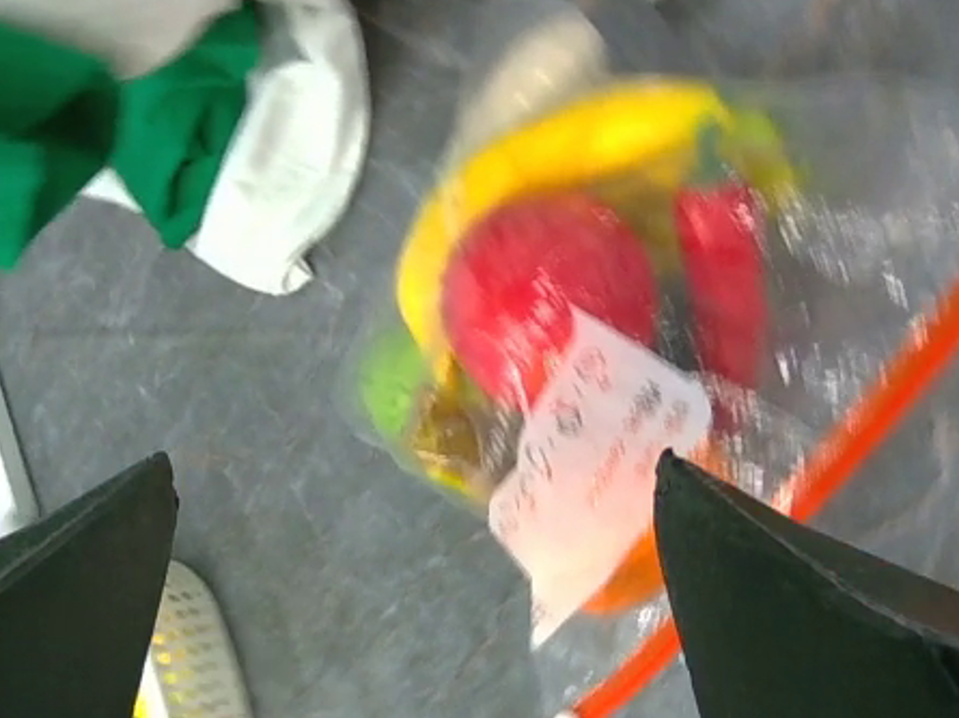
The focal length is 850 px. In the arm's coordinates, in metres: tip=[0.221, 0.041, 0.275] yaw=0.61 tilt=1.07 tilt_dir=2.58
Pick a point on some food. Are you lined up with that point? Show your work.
Food: pixel (539, 257)
Where the gripper would land, going straight down: (765, 445)
Gap right in the picture ≈ -0.043 m
Gap up in the picture ≈ 0.066 m
Picture right, in the arm's axes = (cos(yaw), sin(yaw)) = (cos(0.61), sin(0.61)) = (0.820, 0.573)
Picture up, in the arm's axes = (-sin(yaw), cos(yaw)) = (-0.573, 0.820)
Move = gap right * picture right + gap up * picture up = -0.043 * (0.820, 0.573) + 0.066 * (-0.573, 0.820) = (-0.073, 0.029) m
Target = tip + move = (0.221, 0.041) + (-0.073, 0.029) = (0.148, 0.070) m
Length of the move = sqrt((-0.073)^2 + 0.029^2) = 0.079 m
Lined up (within 0.02 m)? 0.079 >= 0.02, so no
